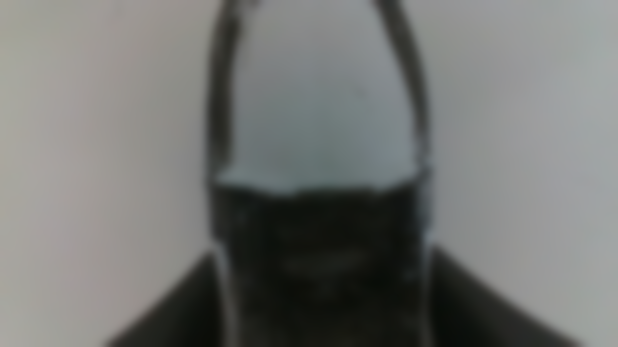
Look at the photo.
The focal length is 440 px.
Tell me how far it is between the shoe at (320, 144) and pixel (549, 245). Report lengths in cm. About 9.8 cm.
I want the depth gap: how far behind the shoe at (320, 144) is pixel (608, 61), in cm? About 4.8 cm.
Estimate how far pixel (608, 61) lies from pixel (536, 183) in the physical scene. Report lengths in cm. About 4.4 cm.
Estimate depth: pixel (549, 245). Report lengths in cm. About 14.4 cm.
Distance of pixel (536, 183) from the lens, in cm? About 14.2 cm.
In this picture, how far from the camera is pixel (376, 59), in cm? About 9.1 cm.
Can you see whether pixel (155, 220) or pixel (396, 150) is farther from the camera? Pixel (155, 220).
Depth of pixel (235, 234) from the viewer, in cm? About 8.8 cm.
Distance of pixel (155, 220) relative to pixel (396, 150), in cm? About 9.2 cm.
